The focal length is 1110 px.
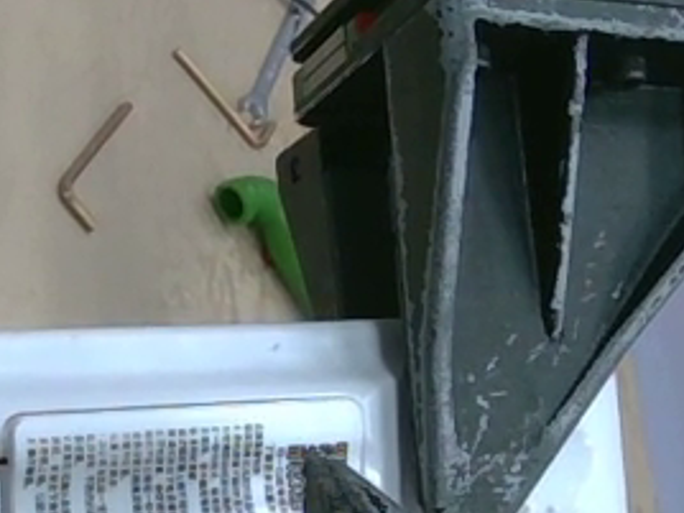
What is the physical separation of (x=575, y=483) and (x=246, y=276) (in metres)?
0.30

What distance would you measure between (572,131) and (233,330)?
0.200 feet

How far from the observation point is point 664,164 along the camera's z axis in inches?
7.77

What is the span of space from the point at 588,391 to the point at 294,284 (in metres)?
0.31

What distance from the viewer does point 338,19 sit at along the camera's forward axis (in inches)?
8.30

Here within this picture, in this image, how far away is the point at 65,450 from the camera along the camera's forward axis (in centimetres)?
15.0

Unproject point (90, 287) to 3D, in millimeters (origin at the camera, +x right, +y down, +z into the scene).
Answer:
(-93, 11, 403)

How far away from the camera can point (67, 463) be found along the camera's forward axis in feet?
0.49

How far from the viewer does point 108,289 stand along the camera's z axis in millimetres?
409

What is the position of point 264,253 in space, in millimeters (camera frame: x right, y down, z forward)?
(-35, -1, 489)

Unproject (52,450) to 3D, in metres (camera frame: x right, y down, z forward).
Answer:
(-0.040, 0.027, 0.149)

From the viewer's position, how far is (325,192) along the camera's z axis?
0.21 meters

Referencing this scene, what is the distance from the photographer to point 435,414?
171 mm

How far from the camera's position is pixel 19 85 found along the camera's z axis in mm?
405

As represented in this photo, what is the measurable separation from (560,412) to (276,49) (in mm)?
389

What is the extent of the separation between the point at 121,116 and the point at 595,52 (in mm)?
287

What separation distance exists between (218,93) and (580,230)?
1.091 feet

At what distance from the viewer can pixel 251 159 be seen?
19.82 inches
